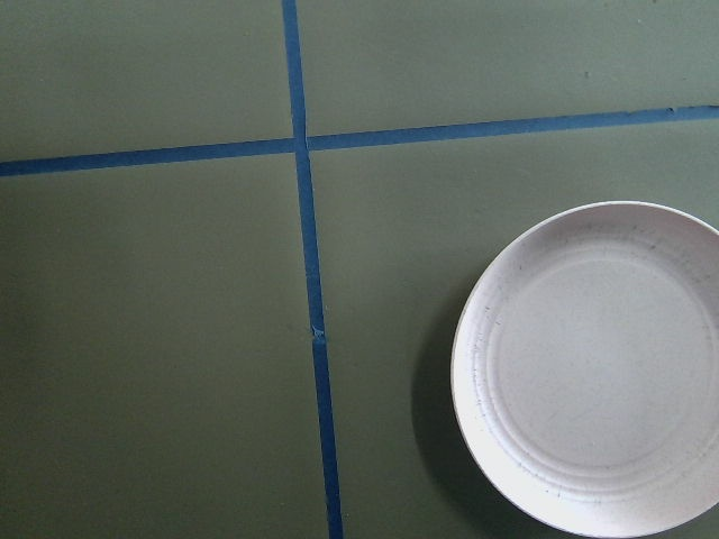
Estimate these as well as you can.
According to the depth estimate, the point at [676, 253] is 37 cm from the camera.
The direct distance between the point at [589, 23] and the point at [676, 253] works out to 18 cm.
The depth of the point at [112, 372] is 37 cm.
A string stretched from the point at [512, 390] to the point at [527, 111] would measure 20 cm.
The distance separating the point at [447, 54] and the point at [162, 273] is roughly 25 cm.
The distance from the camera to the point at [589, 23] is 37 cm.
